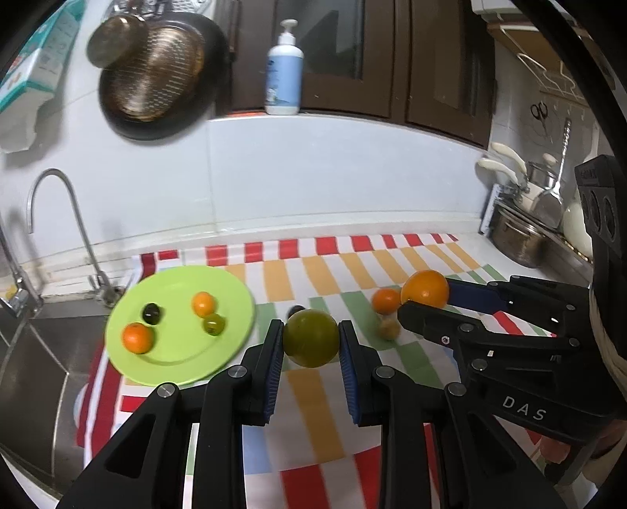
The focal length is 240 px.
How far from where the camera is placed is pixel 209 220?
15.98 inches

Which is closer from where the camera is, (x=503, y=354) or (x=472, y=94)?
(x=503, y=354)

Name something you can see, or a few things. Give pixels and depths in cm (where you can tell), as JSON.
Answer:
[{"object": "dark fruit", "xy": [295, 310]}, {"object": "green plate", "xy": [235, 301], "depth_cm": 31.7}, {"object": "green fruit", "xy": [311, 337], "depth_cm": 10.6}, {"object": "striped cloth", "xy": [313, 396], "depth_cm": 22.4}]

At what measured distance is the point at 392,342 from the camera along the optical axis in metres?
0.286

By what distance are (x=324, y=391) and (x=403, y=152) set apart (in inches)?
17.79

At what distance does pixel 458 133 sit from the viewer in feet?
1.629

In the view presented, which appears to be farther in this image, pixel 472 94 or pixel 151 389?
pixel 472 94

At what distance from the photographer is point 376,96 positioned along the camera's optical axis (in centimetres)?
40.8

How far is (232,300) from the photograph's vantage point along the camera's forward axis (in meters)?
0.321

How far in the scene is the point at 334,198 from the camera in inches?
17.79

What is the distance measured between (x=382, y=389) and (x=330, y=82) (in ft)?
1.665

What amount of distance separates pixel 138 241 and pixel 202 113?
0.867 ft

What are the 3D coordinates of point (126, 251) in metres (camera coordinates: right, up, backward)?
(-0.356, 0.028, -0.365)

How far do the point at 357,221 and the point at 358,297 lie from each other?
19.1cm

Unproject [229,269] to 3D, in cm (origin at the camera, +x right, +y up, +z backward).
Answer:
(-14.0, -0.6, -40.1)

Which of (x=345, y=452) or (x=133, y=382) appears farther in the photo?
(x=133, y=382)

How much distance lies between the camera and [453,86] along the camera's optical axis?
16.30 inches

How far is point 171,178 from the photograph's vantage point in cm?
34.1
